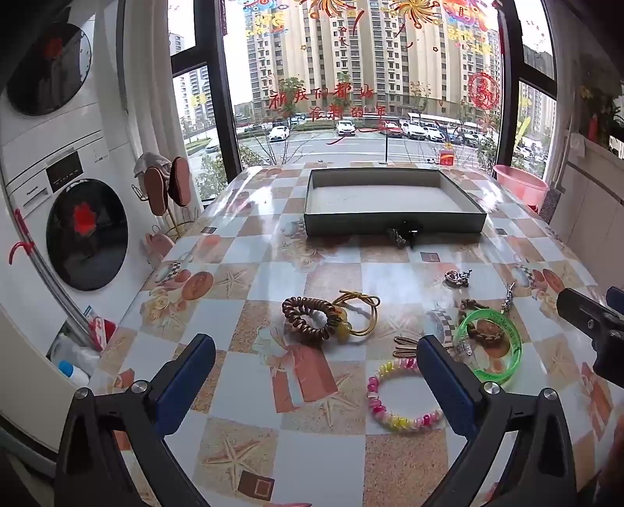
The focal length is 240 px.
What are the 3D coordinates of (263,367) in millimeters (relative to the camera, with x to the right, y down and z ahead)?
(-45, 88, 195)

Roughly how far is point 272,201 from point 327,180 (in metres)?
0.12

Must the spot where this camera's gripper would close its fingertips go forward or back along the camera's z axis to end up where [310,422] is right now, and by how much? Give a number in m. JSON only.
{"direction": "forward", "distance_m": 0.024}

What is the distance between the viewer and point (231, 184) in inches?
22.30

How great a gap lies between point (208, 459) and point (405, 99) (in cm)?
151.4

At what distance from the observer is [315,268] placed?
0.955 ft

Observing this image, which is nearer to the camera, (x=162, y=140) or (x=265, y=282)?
(x=265, y=282)

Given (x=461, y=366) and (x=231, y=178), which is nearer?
(x=461, y=366)

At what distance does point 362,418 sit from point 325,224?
0.25 metres

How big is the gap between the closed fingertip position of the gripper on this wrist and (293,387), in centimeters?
8.1

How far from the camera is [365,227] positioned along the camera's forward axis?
1.087ft

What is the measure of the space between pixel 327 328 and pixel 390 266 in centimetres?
12.3

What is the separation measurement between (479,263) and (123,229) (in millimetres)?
1357

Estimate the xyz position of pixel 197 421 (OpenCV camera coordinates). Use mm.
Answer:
(-97, 128, 152)

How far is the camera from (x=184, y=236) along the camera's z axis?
14.88 inches

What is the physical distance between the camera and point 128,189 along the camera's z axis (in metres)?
0.93

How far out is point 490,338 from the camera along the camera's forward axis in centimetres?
18.0

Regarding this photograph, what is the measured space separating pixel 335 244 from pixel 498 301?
0.744 feet

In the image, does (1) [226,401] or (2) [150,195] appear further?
(2) [150,195]

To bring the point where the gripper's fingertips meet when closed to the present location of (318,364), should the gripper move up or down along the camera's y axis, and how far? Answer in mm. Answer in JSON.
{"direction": "down", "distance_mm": 48}

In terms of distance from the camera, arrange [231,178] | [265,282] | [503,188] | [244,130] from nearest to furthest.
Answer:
[265,282]
[503,188]
[244,130]
[231,178]

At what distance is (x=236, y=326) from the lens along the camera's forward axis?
0.23 meters

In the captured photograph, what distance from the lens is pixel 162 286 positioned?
28.1cm

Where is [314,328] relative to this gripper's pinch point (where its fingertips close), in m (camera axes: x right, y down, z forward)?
(0.001, 0.020, 0.080)

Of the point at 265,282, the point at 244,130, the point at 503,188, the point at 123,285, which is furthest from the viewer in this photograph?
the point at 244,130

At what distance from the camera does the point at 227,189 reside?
1.760 ft

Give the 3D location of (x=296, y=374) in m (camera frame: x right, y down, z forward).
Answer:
(-0.015, 0.090, 0.187)
